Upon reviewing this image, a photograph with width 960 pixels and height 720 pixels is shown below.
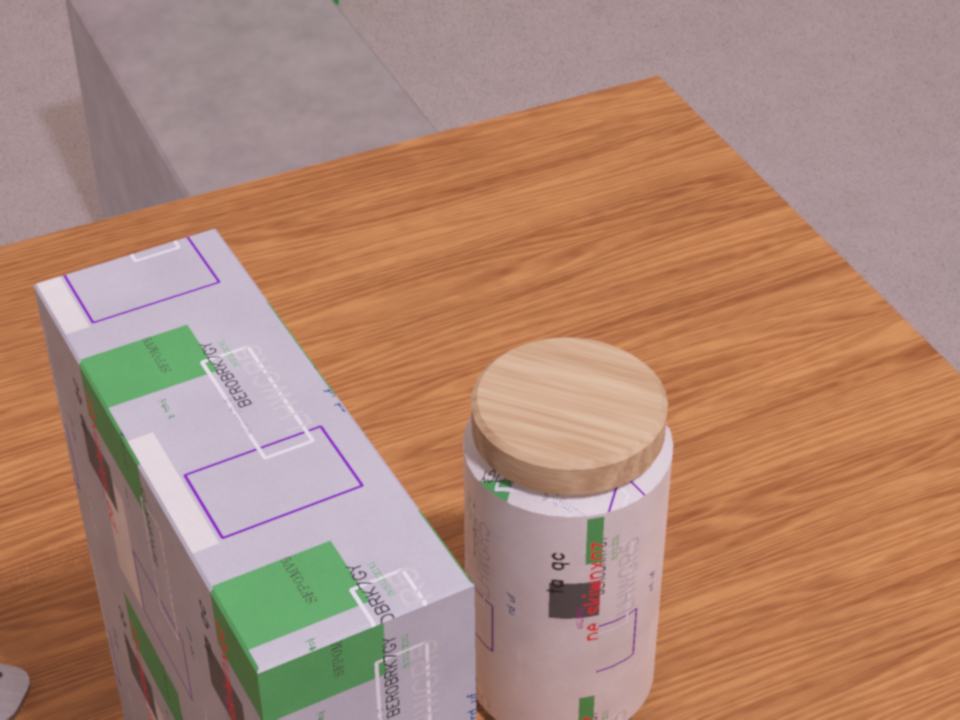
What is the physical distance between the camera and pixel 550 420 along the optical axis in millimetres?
584

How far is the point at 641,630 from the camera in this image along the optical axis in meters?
0.63

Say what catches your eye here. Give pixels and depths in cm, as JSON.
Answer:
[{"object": "jar", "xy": [566, 529], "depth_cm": 58.3}]

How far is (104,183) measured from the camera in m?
2.27

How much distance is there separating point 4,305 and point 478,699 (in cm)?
32.5

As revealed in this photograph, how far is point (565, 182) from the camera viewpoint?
92.5 cm

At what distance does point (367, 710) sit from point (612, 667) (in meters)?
0.22

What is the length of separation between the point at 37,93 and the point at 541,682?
7.296 feet

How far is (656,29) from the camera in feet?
9.26

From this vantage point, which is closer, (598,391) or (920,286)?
(598,391)

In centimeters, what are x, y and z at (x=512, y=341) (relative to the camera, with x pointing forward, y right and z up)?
(83.1, 1.5, 0.8)

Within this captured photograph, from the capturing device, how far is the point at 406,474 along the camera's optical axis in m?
0.77

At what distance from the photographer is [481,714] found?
0.67m

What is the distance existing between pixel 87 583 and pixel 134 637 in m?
0.18

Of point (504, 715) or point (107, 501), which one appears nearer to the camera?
point (107, 501)

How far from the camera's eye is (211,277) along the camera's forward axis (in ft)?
1.67

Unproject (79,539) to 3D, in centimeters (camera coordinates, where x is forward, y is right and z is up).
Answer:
(73.8, -16.1, -7.2)

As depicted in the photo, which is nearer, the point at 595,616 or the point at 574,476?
the point at 574,476
